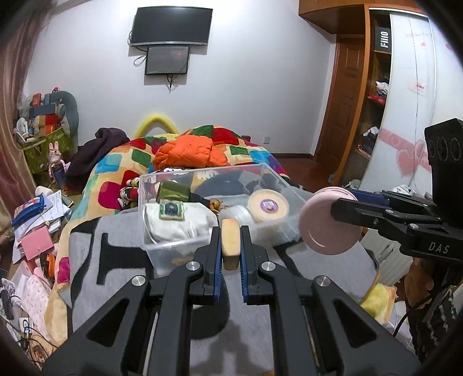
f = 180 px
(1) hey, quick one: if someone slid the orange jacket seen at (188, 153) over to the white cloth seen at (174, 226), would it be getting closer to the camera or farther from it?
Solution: closer
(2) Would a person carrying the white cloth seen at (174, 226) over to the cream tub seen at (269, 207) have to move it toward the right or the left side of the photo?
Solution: right
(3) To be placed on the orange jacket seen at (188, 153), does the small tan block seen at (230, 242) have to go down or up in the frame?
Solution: up
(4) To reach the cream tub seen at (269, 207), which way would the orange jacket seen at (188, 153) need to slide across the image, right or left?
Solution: right
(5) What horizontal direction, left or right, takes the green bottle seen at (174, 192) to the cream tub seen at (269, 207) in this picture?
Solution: right
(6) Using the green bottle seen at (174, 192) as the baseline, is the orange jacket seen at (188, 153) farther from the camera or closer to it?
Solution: farther
